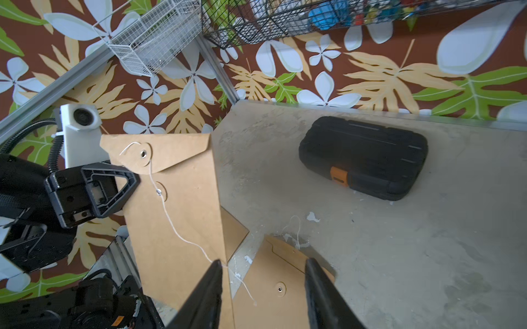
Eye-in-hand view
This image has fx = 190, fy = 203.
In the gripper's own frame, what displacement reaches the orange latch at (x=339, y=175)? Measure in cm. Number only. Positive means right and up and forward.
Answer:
[16.7, -11.6, 29.5]
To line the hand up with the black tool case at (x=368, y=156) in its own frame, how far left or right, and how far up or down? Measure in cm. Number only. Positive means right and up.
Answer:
[22.0, -7.3]
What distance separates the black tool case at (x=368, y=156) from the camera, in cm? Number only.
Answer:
38.9
